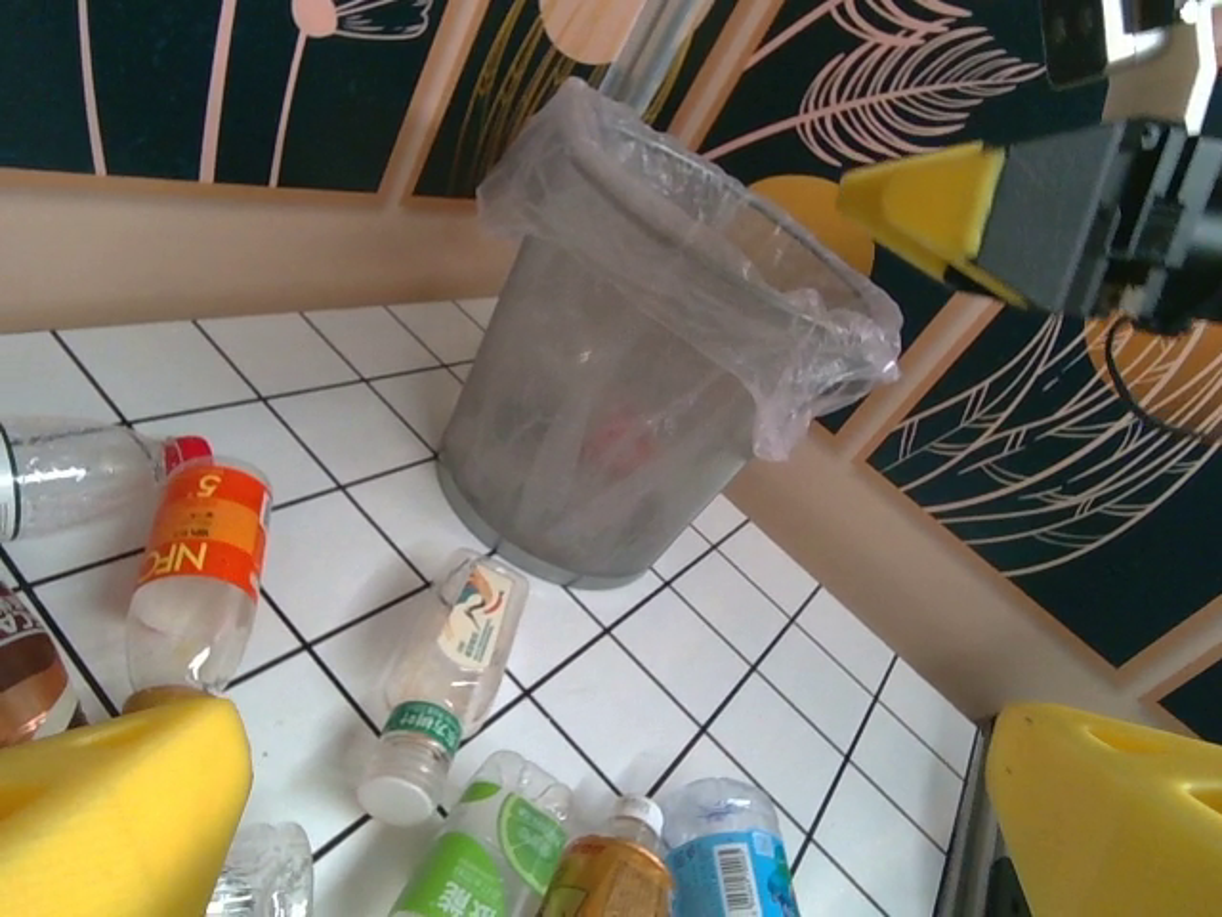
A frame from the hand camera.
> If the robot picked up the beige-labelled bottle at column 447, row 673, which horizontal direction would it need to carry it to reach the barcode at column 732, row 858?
right
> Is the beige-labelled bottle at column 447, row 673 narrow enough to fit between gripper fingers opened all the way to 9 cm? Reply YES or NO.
YES
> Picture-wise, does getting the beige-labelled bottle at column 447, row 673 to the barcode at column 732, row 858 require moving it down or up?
down
